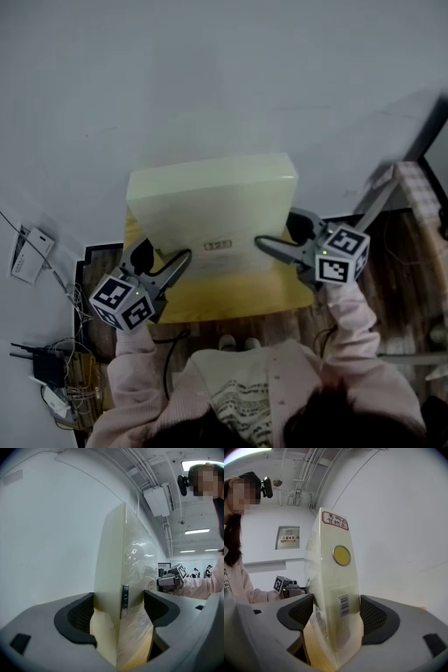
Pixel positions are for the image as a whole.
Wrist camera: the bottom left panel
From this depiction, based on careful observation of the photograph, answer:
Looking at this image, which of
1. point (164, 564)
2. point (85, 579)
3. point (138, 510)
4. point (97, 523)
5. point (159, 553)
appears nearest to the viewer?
point (85, 579)

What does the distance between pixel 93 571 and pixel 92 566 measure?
41 mm

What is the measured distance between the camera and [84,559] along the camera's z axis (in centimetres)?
53.2

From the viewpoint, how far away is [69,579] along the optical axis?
0.45 m

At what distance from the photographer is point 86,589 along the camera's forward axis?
524 mm

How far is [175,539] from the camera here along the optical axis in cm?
309.1

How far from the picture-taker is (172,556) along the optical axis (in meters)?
4.37

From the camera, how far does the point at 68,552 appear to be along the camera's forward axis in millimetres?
454

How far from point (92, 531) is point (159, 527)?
148.83 inches

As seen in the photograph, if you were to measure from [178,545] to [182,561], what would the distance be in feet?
4.73

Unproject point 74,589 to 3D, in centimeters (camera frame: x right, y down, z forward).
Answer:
(-29.1, 22.0, 46.0)

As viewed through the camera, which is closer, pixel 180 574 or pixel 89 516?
pixel 180 574

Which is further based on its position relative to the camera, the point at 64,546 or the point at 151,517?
the point at 151,517

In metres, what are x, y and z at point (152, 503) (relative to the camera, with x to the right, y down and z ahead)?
(1.097, -1.635, 1.319)

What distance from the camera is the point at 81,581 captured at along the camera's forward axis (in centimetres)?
50.3

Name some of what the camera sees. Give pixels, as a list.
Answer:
- folder (113, 562)

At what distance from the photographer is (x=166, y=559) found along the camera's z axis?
15.113 feet

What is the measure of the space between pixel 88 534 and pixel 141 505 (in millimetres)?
2038
